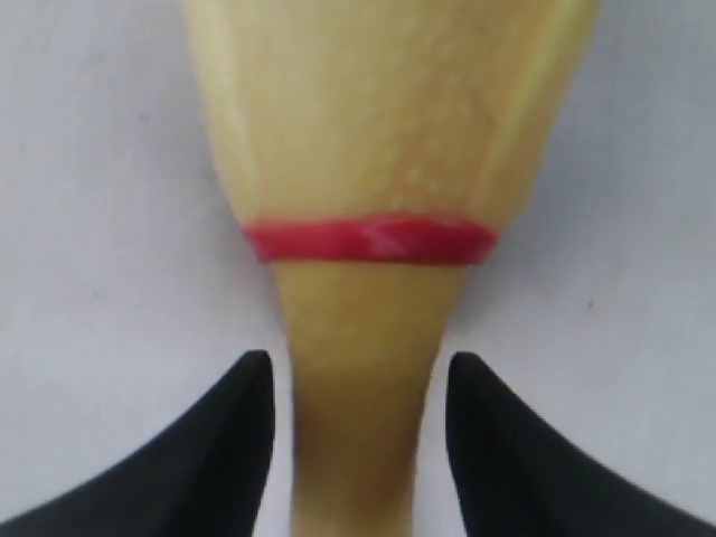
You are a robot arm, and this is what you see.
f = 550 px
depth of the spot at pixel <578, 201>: 6 in
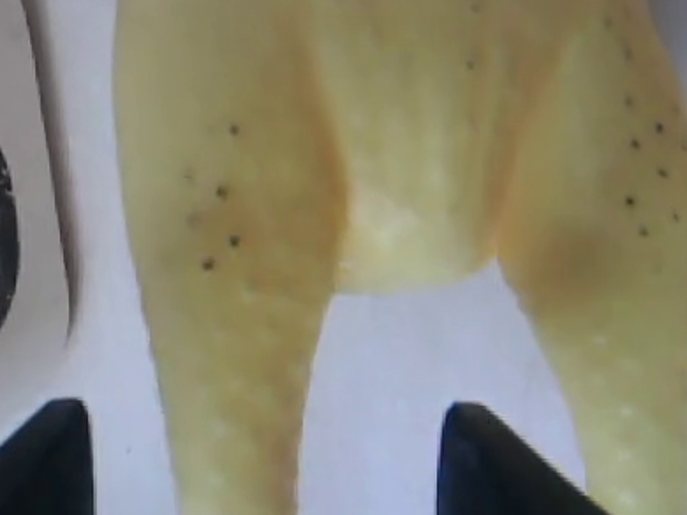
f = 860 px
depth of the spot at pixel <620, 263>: 5 in
